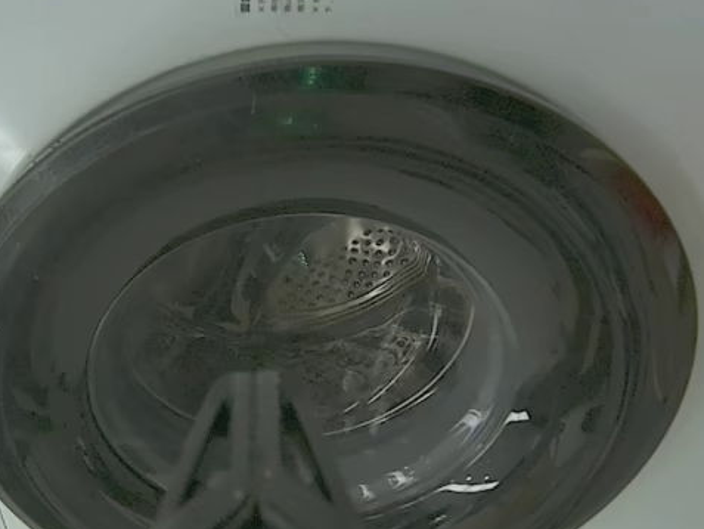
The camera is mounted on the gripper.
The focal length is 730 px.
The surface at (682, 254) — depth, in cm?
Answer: 44.1 cm
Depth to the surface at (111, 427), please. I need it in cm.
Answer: 52.2 cm
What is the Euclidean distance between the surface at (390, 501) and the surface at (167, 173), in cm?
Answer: 36.2 cm
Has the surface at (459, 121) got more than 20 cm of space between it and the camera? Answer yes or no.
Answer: yes
